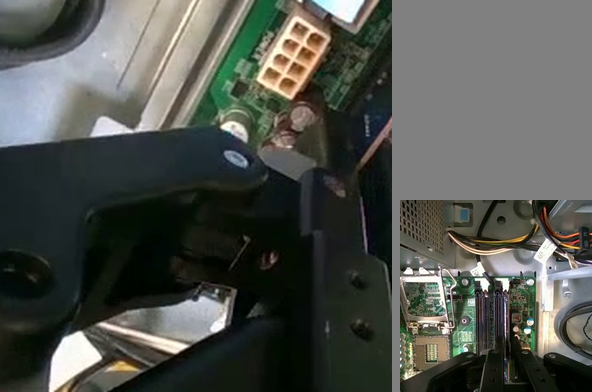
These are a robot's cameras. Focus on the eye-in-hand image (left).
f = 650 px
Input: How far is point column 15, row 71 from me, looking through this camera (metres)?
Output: 0.190 metres
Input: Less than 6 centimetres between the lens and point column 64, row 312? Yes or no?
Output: no
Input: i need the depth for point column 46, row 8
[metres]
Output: 0.180 metres
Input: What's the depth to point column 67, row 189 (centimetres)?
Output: 8.8 centimetres
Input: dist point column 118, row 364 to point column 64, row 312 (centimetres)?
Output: 15.8 centimetres
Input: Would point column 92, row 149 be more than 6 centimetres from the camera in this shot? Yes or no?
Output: yes
